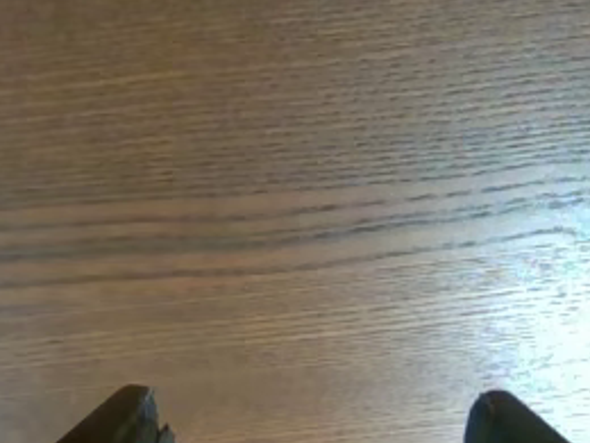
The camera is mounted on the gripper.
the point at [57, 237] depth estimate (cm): 23.2
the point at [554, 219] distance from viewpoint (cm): 23.6
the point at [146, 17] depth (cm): 20.1
